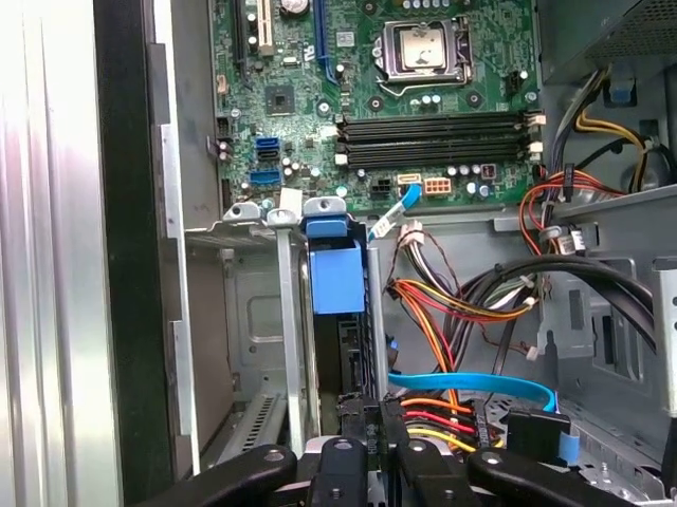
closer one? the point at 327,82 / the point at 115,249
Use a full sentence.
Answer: Between the point at 327,82 and the point at 115,249, the one that comes first in depth is the point at 115,249.
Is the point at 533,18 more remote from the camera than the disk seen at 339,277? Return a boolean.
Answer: True
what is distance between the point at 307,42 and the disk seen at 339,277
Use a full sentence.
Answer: The direct distance between the point at 307,42 and the disk seen at 339,277 works out to 22.7 centimetres.
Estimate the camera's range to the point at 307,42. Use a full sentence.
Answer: The range from the camera to the point at 307,42 is 32.0 centimetres.
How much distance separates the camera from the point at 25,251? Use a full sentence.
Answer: The point at 25,251 lies at roughly 15.6 centimetres from the camera.
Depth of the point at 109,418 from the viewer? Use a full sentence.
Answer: From the lens, the point at 109,418 is about 15.6 centimetres away.
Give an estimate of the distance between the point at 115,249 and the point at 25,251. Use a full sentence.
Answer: The direct distance between the point at 115,249 and the point at 25,251 works out to 3.4 centimetres.
